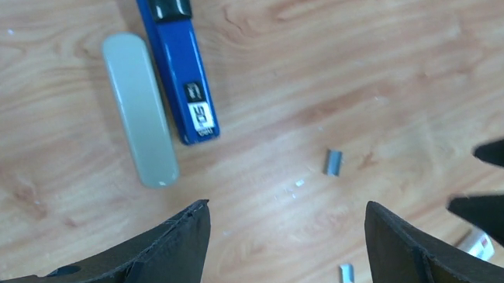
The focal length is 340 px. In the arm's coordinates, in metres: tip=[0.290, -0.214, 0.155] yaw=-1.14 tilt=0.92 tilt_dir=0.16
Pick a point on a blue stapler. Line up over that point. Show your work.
Blue stapler: pixel (181, 81)
Spot straight below the gripper: (230, 184)
Gap right in the picture ≈ -0.041 m
Gap up in the picture ≈ 0.075 m
Picture right, in the arm's axes = (cos(yaw), sin(yaw)) = (cos(-1.14), sin(-1.14)) = (0.418, -0.909)
Picture up, in the arm's axes = (-sin(yaw), cos(yaw)) = (0.909, 0.418)
Move = gap right * picture right + gap up * picture up = -0.041 * (0.418, -0.909) + 0.075 * (0.909, 0.418) = (0.051, 0.069) m
Target = tip + move = (0.290, -0.214) + (0.051, 0.069) = (0.341, -0.145) m
Length of the move = sqrt(0.051^2 + 0.069^2) = 0.086 m
Lined up before moving (within 0.02 m)? 0.086 >= 0.02, so no
